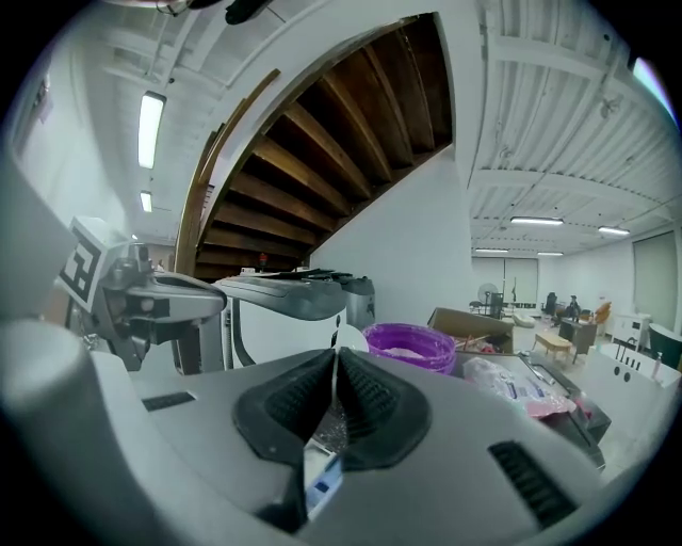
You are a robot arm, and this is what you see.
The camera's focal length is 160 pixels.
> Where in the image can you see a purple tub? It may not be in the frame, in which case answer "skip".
column 411, row 348
